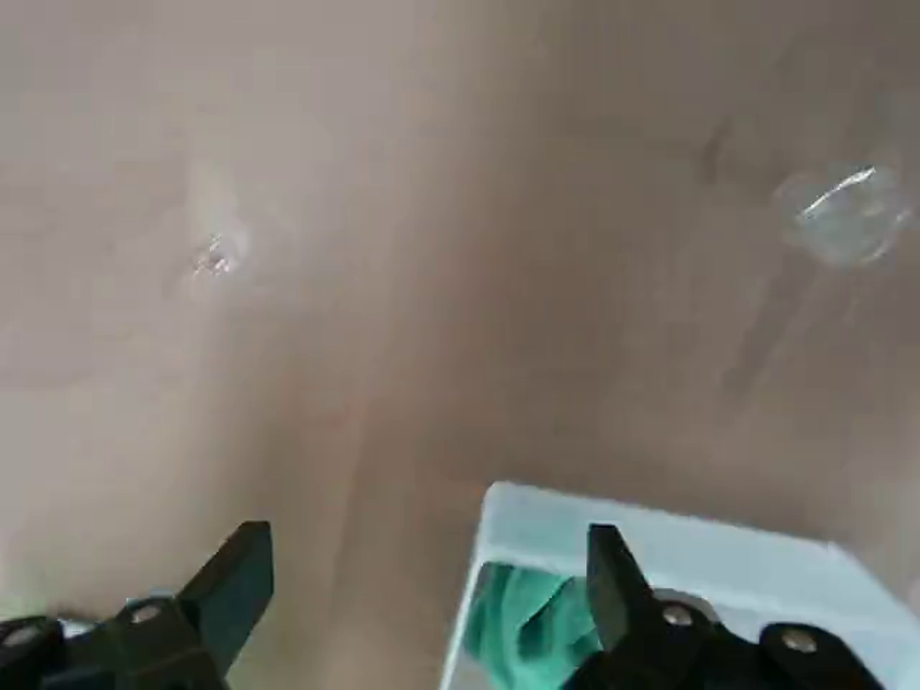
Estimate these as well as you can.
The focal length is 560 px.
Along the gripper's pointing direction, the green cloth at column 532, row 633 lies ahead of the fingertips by 27.0 centimeters.
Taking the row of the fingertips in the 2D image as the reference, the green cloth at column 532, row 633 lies below it.
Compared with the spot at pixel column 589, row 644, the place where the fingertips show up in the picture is higher.
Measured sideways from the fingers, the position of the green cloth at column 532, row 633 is 6.0 centimeters to the right.
